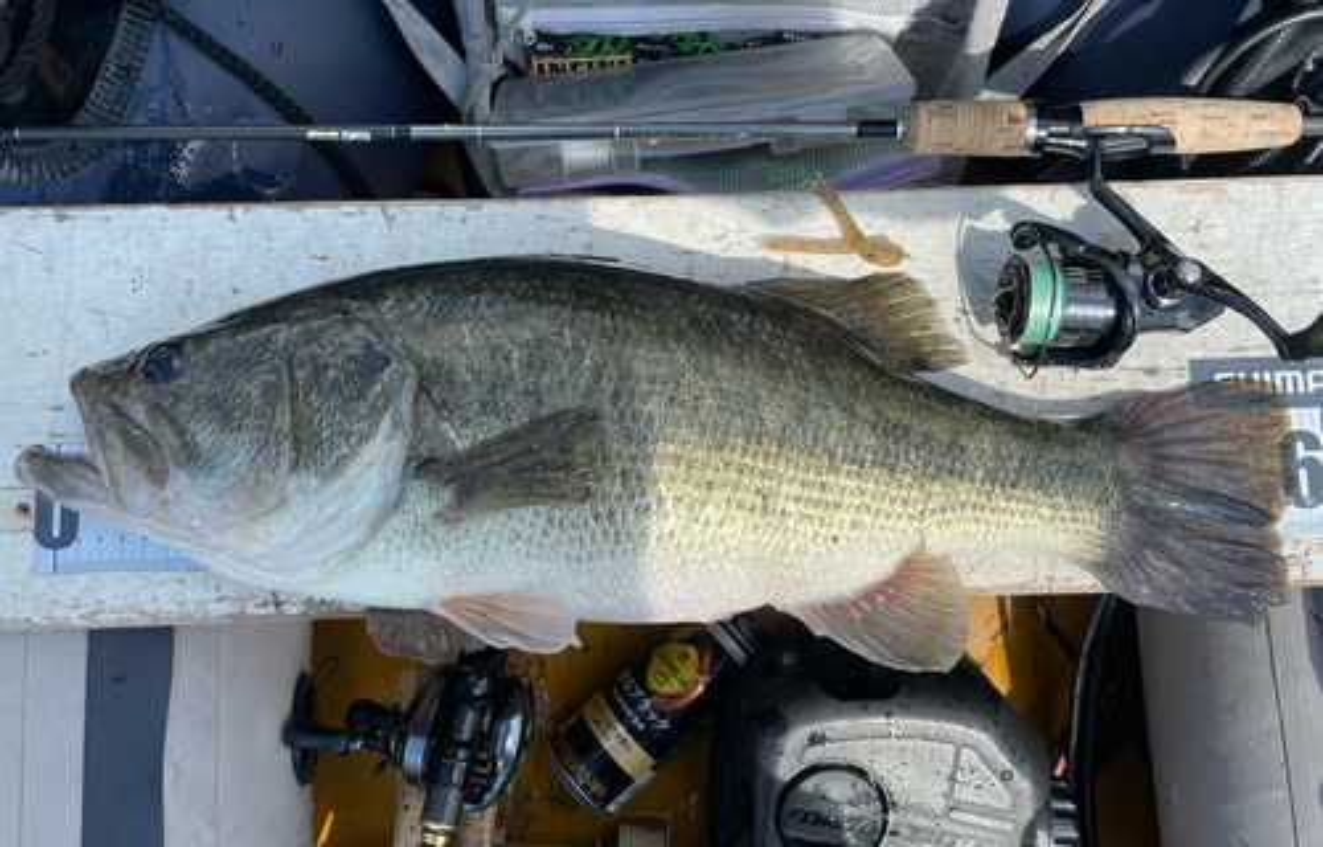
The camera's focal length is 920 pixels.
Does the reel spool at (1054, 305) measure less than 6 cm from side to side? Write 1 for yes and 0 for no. 1
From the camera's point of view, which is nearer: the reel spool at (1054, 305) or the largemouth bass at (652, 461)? The largemouth bass.
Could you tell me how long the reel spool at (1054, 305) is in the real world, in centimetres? Approx. 6.3 cm.
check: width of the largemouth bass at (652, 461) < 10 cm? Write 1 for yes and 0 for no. 0
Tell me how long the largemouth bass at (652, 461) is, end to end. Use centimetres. Approx. 54.2 cm.
